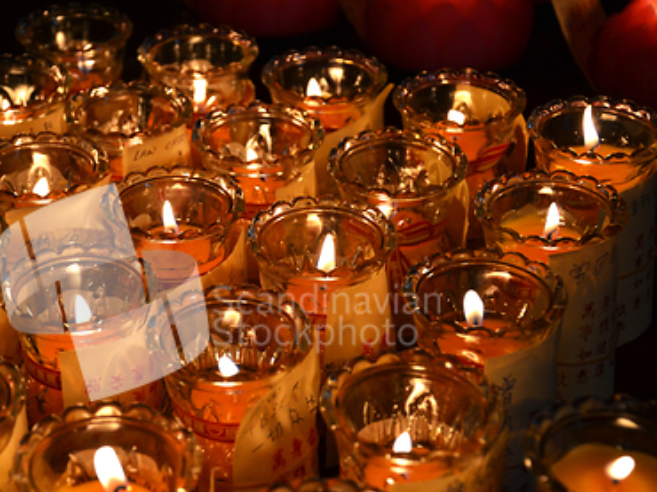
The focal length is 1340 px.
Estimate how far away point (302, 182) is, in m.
0.639
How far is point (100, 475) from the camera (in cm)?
49.1
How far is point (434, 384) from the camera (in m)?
0.517
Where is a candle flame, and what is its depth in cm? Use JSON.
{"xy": [110, 473], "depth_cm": 48.9}
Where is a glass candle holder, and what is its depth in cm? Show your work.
Position in the image: (244, 389)
Edges: (233, 288), (254, 491)
Size in the image = sqrt((254 - 233)**2 + (491 - 288)**2) = 204 px
Actual size ~ 8.0 cm
Depth = focal length * actual size / size in the image = 1340 * 8.0 / 204 = 52.5 cm
